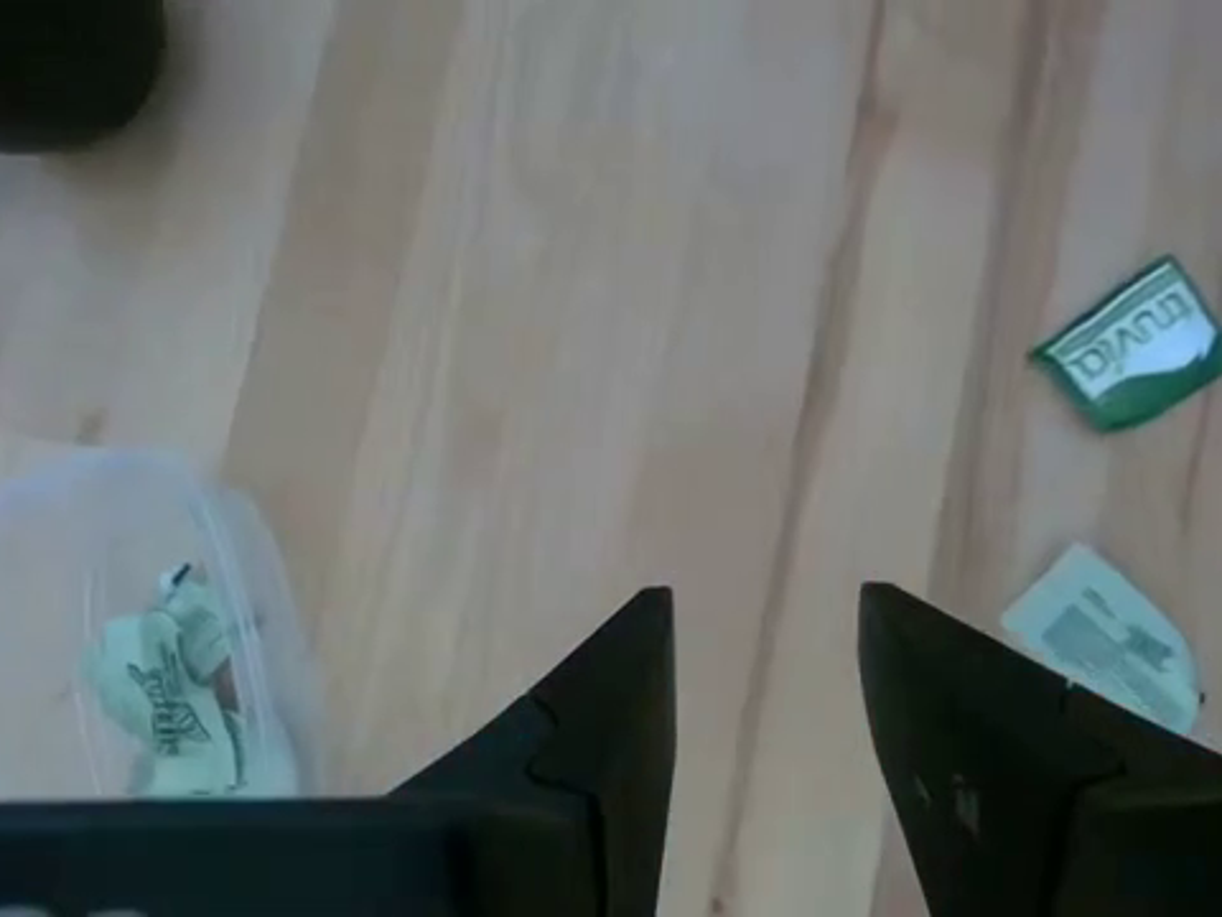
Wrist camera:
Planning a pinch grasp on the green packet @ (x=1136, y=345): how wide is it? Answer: ~5.0 centimetres.
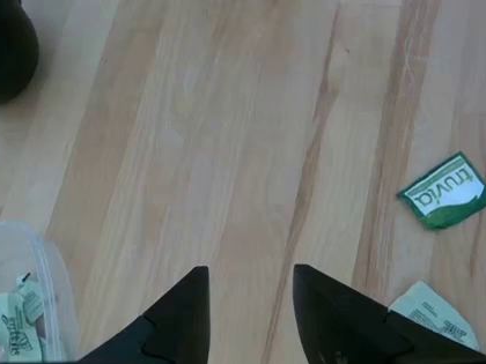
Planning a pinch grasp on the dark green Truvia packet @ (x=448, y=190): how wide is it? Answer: ~5.2 centimetres.
